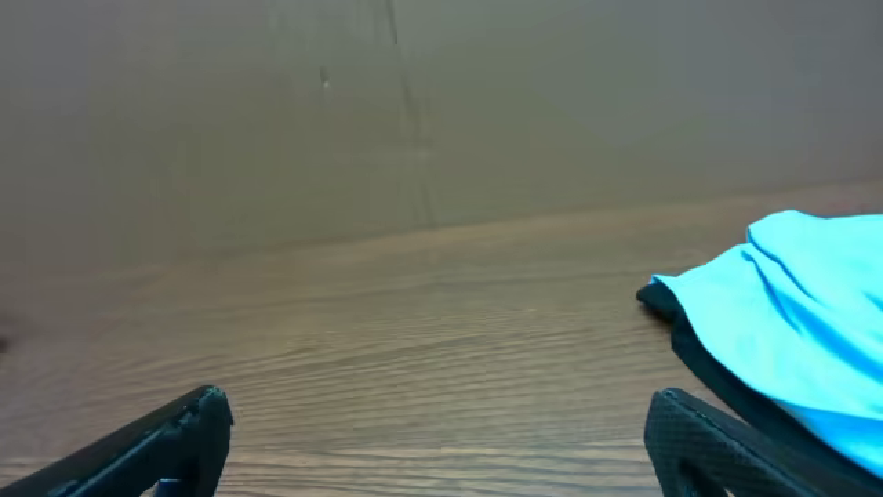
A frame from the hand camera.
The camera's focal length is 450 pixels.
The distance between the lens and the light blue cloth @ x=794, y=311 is 33.8 cm.
